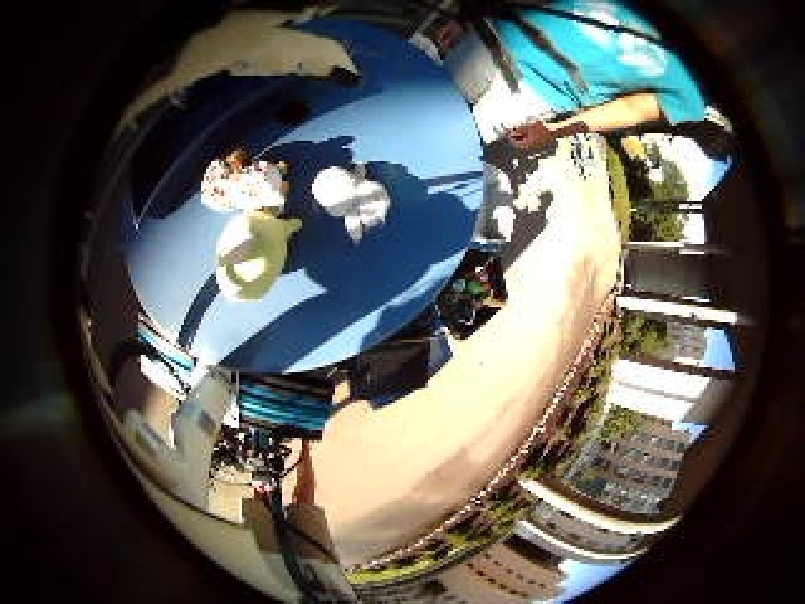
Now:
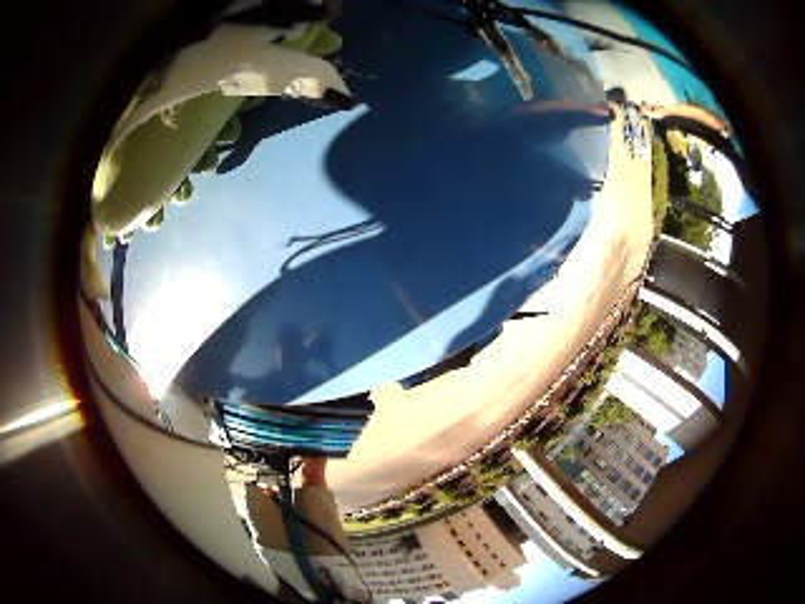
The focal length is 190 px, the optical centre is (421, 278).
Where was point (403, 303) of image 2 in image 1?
[334, 321]
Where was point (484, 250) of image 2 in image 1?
[368, 297]
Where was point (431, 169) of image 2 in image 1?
[338, 270]
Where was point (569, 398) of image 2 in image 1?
[568, 419]
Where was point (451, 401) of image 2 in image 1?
[437, 439]
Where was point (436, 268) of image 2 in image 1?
[346, 306]
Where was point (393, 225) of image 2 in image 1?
[327, 291]
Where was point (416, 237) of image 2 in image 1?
[336, 295]
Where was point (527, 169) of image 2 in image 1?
[386, 257]
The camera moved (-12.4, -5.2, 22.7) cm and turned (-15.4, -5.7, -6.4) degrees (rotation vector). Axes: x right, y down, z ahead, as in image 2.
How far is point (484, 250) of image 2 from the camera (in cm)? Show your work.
Same point in image 1: (368, 297)
Lens distortion: small
Corrected for the turn = (368, 297) rotated by (15.4, 5.7, 6.4) degrees = (388, 241)
Parallax in x = 388 - 484 = -96 px
Pixels from centre = 388 - 421 = -33 px
Depth = (focal length * move right - pixels from centre * move ahead) / parallax = (190 * (-12.4) - (-33) * 22.7) / (-96) = (-2356 - (-749.1)) / (-96) = -1606.9 / (-96) = 16.7 cm
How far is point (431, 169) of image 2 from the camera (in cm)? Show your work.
Same point in image 1: (338, 270)
Lens distortion: too large to triangulate
Estimated depth ~ 11.9 cm
